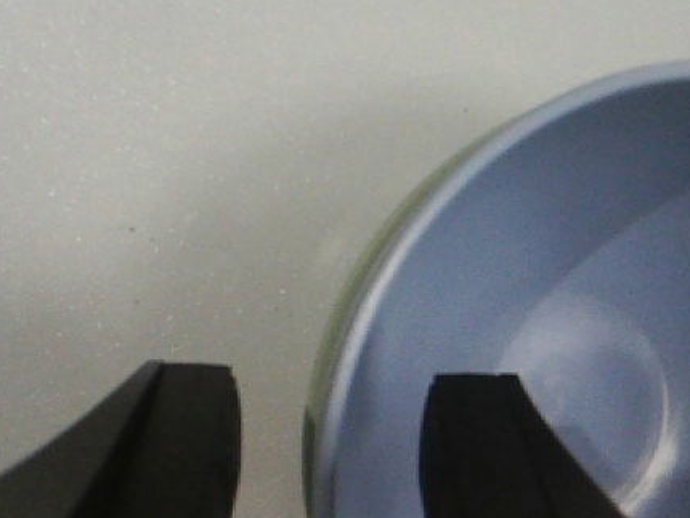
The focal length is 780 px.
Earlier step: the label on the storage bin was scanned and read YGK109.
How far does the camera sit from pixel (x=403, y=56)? approximately 19.9 cm
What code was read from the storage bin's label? YGK109
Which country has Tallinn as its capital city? Estonia
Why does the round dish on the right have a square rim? The rim of the dish is not square; it is curved.
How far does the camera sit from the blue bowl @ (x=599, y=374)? approximately 18.4 cm
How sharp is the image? The image is rather soft and blurry, particularly around the gripper fingers.
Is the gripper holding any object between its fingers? No, nothing is held between the two gripper fingers.
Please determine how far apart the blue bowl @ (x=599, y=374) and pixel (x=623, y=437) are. approximately 1.6 cm
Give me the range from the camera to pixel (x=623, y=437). approximately 18.5 cm
